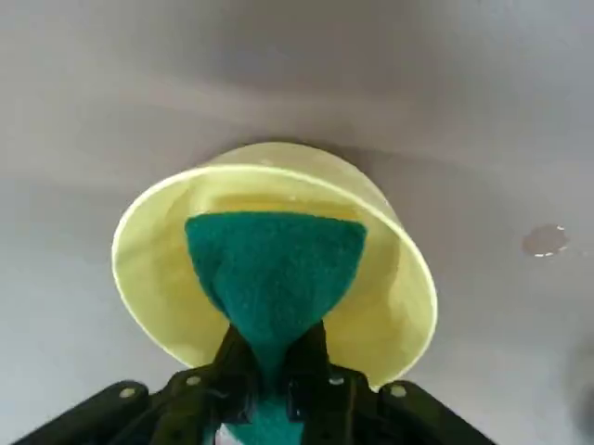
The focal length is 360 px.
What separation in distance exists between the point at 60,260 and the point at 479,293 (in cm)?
22.7

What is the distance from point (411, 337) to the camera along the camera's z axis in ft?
0.446

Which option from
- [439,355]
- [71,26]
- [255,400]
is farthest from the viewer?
[439,355]

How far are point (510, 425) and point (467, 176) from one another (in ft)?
0.573

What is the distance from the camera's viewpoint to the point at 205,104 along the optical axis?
0.466 ft

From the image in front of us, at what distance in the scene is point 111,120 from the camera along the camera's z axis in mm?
153

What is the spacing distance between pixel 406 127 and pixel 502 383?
16.1 centimetres

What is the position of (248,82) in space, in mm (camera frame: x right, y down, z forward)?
(-19, -54, 135)

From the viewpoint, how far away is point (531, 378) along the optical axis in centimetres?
19.5

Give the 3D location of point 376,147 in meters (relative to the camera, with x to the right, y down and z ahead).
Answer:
(0.030, -0.031, 0.141)

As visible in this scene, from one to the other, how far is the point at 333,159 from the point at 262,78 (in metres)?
0.040

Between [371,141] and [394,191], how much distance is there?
2.4cm

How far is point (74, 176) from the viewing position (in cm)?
17.2

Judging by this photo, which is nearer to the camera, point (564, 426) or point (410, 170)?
point (410, 170)

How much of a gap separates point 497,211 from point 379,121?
0.062 m

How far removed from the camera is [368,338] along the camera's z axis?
0.158m

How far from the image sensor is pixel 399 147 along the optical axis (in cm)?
13.9

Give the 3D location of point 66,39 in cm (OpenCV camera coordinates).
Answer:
(-9.0, -7.2, 13.7)

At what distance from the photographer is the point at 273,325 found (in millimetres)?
121

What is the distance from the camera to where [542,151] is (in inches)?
5.17

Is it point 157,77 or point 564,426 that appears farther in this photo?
point 564,426

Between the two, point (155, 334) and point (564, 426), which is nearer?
point (155, 334)

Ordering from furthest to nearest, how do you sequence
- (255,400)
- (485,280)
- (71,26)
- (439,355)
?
(439,355)
(485,280)
(71,26)
(255,400)
